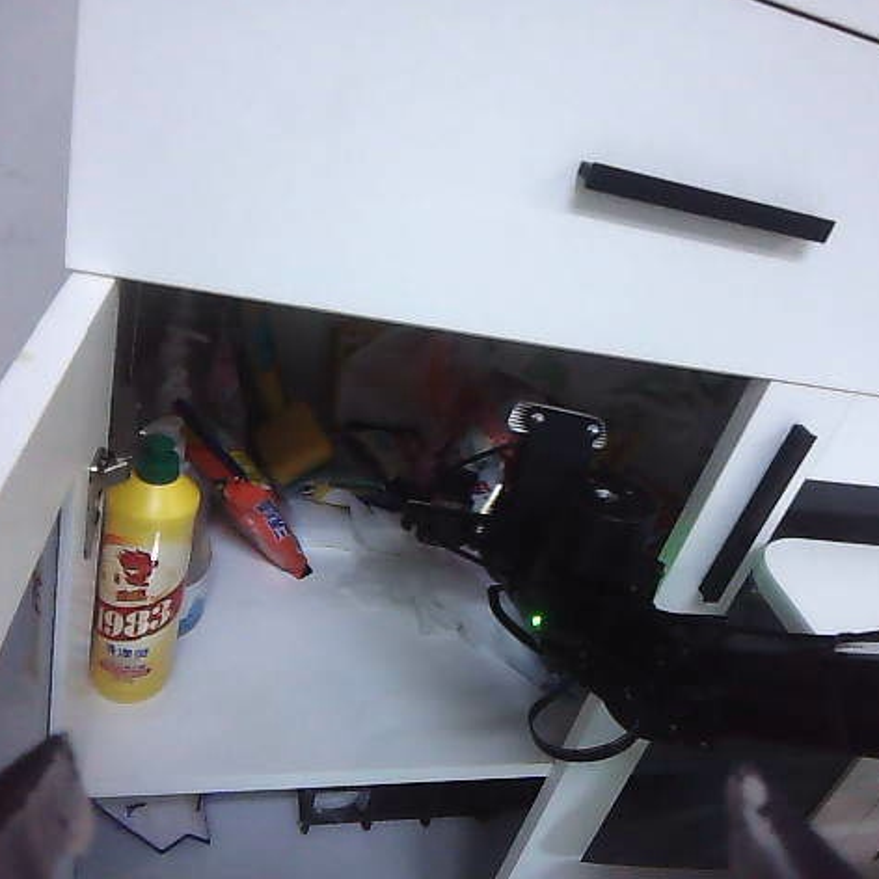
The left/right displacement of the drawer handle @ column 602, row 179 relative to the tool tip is 6.6 centimeters right.
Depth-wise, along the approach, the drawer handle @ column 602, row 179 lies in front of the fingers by 35.1 centimeters.
